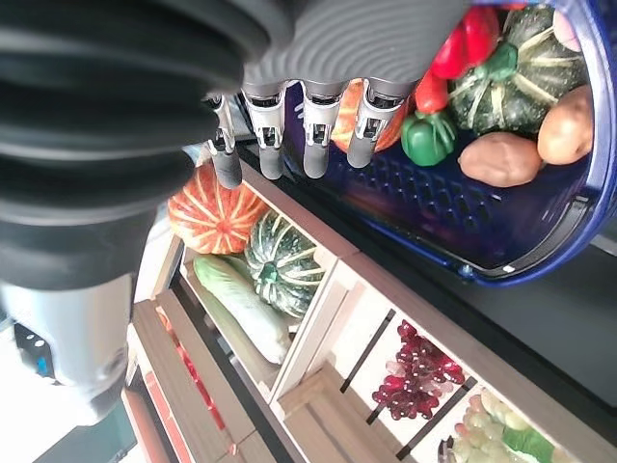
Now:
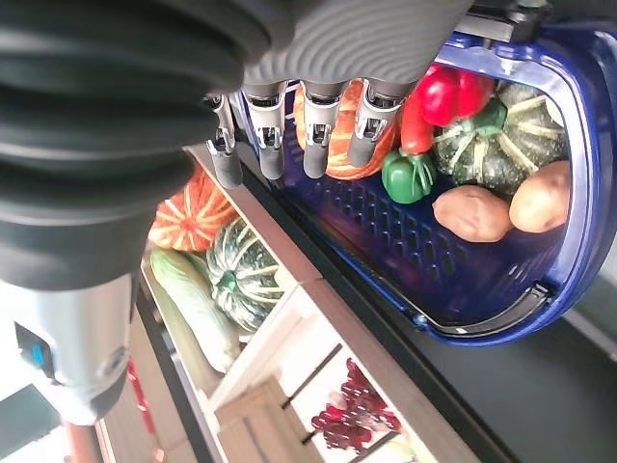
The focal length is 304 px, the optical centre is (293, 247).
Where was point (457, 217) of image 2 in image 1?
[485, 165]
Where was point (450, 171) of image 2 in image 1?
[470, 124]
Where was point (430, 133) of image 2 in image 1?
[444, 90]
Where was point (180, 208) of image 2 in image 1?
[214, 212]
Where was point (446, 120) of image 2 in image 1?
[458, 70]
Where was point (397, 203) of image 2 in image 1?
[422, 166]
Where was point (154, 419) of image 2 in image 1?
[223, 416]
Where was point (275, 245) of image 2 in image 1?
[309, 228]
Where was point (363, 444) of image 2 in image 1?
[431, 409]
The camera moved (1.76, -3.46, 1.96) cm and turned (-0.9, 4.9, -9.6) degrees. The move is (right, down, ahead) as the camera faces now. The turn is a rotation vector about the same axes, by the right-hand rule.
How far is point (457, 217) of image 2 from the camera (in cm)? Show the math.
Same point in image 1: (485, 165)
Lens distortion: small
Corrected for the turn = (485, 165) rotated by (0.9, -4.9, 9.6) degrees = (462, 194)
Disparity in y = 194 − 217 = -23 px
Pixels from centre = 194 − 247 = -53 px
Depth = (focal length × move down − pixels from centre × move ahead) / disparity = (304 × (-3.46) − (-53) × 1.96) / (-23) = (-1051.84 − (-103.88)) / (-23) = -947.96 / (-23) = 41.2 cm
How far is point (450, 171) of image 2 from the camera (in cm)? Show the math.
Same point in image 1: (470, 124)
Lens distortion: small
Corrected for the turn = (470, 124) rotated by (0.9, -4.9, 9.6) degrees = (455, 152)
Disparity in y = 152 − 171 = -19 px
Pixels from centre = 152 − 247 = -95 px
Depth = (focal length × move down − pixels from centre × move ahead) / disparity = (304 × (-3.46) − (-95) × 1.96) / (-19) = (-1051.84 − (-186.2)) / (-19) = -865.64 / (-19) = 45.6 cm
